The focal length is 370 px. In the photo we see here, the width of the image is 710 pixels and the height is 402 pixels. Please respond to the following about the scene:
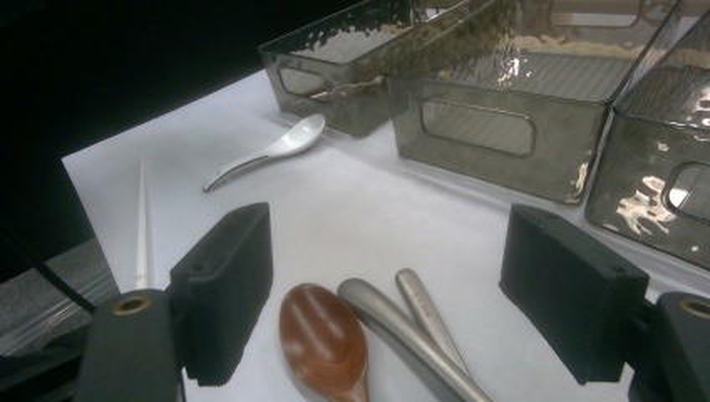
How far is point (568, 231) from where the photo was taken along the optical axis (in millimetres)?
84

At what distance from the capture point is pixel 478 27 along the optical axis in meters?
0.372

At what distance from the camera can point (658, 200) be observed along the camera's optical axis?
0.186 m

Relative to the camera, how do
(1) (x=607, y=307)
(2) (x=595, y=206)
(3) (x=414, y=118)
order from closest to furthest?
(1) (x=607, y=307) < (2) (x=595, y=206) < (3) (x=414, y=118)

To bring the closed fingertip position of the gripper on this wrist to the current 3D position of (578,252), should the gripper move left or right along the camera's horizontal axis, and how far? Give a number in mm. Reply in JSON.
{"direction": "right", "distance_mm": 38}

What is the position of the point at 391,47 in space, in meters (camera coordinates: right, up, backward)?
(0.034, 0.142, -0.337)

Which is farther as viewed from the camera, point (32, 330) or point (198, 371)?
point (32, 330)

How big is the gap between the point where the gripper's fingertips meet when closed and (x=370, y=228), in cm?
15.3

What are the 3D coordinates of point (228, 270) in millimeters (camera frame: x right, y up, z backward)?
(-25, -14, -74)

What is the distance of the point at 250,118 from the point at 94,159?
19.5cm

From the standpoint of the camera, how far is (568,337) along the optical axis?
7.8 cm

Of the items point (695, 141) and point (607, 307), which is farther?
point (695, 141)

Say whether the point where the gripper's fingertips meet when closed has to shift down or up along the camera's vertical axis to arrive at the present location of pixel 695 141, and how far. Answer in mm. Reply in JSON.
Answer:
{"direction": "up", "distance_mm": 33}

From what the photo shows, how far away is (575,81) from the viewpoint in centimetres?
36.9

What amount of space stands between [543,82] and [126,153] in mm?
483

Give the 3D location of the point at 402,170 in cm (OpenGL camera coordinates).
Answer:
(4.1, 2.6, -31.1)

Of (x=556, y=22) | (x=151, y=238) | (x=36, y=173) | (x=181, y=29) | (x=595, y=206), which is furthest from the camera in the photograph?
(x=36, y=173)

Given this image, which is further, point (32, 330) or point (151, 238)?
point (32, 330)

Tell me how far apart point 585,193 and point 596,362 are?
20.3 centimetres

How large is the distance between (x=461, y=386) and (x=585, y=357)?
0.103 m

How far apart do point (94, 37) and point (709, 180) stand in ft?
4.043

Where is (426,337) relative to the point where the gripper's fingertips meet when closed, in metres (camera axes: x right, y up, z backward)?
(0.028, -0.064, -0.075)

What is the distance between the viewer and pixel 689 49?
9.85 inches

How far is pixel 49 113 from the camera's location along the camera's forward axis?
1012 mm

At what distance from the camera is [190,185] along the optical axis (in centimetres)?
35.7

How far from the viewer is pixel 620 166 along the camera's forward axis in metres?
0.191

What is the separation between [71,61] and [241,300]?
121.0 cm
